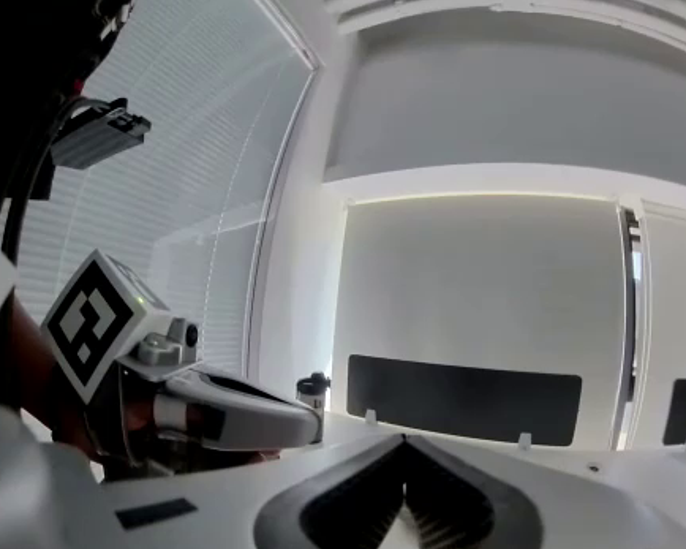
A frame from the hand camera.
[request] So is the spot at pixel (424, 274) further from the camera than 40 cm, would you say?
[reply] yes
[request] Figure out whether the spot at pixel (280, 348) or the spot at pixel (456, 378) is nearer the camera.
[reply] the spot at pixel (456, 378)
[request] Is the spot at pixel (201, 309) less than 60 cm from the camera?
[reply] no
